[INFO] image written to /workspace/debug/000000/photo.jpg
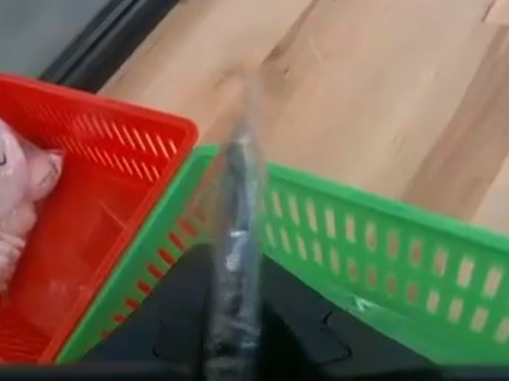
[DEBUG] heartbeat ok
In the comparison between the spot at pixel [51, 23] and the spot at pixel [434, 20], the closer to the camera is the spot at pixel [434, 20].
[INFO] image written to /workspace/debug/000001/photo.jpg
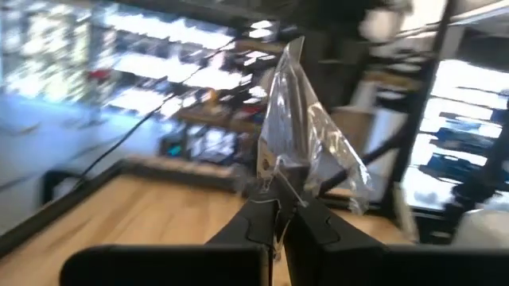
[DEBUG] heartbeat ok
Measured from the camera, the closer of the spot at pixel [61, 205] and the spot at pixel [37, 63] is the spot at pixel [61, 205].
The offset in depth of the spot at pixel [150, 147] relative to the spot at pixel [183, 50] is -68 cm.
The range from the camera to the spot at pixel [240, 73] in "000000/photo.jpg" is 28 cm.
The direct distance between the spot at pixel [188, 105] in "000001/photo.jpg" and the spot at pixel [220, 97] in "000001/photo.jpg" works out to 27 cm.
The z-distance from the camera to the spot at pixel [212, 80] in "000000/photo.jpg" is 28 cm.
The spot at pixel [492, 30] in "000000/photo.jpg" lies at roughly 25 cm from the camera.
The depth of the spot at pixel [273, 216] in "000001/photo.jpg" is 8 cm.
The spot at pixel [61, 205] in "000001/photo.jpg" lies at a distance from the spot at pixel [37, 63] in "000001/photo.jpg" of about 476 cm.
